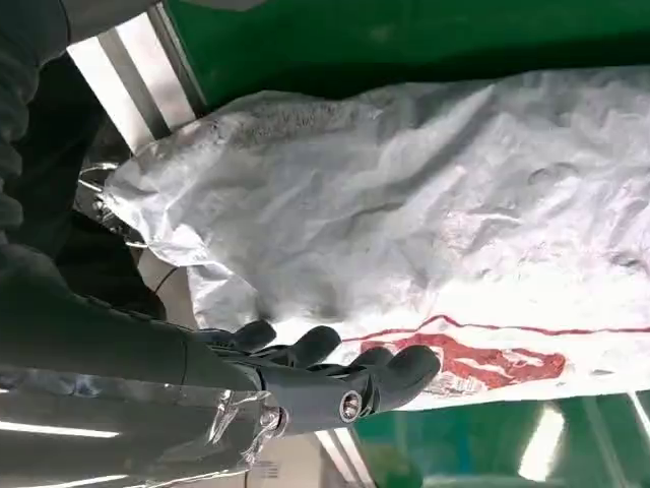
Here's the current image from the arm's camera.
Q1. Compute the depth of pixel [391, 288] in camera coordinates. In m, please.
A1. 0.295m

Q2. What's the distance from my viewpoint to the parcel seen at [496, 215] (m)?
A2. 0.287m

